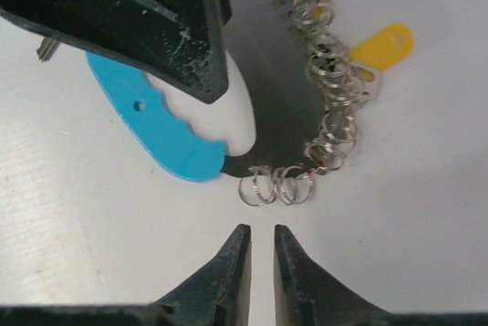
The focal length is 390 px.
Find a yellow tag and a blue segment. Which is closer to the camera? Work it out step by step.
Yellow tag: pixel (384, 49), depth: about 25.2 cm
Blue segment: pixel (189, 155), depth: about 22.7 cm
Depths: 22.7 < 25.2
Answer: blue segment
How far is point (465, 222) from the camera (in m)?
0.25
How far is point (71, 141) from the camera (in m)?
0.22
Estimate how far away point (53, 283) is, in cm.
21.8
